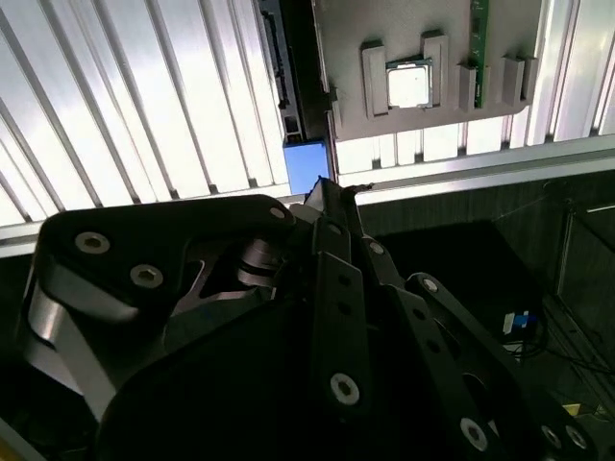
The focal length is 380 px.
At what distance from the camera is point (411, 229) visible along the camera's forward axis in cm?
135.4

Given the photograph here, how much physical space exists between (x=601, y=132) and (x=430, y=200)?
3.164ft

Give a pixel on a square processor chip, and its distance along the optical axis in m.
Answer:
(408, 85), 0.304 m

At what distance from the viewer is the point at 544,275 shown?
1.460 m

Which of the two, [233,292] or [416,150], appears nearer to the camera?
[233,292]

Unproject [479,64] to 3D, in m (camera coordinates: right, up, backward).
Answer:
(0.131, 0.123, -0.284)

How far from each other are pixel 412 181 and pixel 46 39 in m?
0.334

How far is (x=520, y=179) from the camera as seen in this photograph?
364 mm

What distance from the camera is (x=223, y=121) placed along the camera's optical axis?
33.6 cm

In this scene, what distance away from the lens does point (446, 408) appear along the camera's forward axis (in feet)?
0.219

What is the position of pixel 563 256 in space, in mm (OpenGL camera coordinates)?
(914, -102, -1337)

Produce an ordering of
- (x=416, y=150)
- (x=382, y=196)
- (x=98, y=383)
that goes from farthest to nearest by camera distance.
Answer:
(x=382, y=196) > (x=416, y=150) > (x=98, y=383)

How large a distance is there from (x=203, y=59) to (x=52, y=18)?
4.57 inches

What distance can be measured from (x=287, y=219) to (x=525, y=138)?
1.041 ft

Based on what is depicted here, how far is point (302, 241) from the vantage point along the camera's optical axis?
0.116 metres

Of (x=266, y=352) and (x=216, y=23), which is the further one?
(x=216, y=23)

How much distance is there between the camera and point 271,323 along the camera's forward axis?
3.15 inches

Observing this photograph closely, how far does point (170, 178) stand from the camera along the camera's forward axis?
367mm
